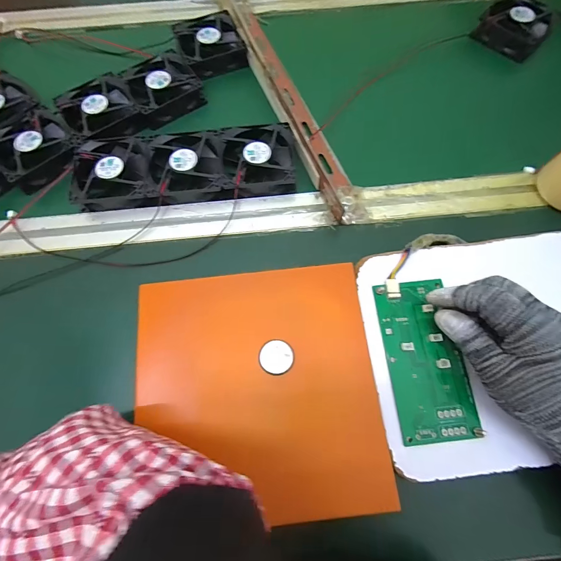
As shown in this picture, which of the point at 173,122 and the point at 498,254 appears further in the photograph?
the point at 173,122

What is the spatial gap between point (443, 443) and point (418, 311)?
0.109m

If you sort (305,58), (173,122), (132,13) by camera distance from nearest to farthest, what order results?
(173,122) < (132,13) < (305,58)

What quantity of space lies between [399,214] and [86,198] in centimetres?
33.3

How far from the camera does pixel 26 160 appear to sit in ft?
1.152

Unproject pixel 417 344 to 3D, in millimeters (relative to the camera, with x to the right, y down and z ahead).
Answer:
(120, 56, 279)

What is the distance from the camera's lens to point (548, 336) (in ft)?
0.688

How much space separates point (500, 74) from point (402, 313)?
1.286ft

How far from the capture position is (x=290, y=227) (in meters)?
0.343

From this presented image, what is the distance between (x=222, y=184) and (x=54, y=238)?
206mm

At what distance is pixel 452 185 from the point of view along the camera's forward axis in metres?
0.353

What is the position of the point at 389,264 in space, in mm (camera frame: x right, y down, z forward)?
(103, -15, 303)

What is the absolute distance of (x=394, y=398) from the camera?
0.269 metres

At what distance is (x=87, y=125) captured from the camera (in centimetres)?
36.4

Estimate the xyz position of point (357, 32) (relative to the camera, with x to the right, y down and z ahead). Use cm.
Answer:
(11.9, -38.4, 49.5)

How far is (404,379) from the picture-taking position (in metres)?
0.272

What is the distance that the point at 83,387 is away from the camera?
1.653ft

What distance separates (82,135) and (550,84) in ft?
1.922

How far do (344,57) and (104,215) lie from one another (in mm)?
446

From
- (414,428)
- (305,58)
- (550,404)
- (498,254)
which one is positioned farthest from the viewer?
(305,58)

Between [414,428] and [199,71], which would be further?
[199,71]

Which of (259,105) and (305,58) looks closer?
(259,105)

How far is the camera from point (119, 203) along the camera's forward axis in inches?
13.70
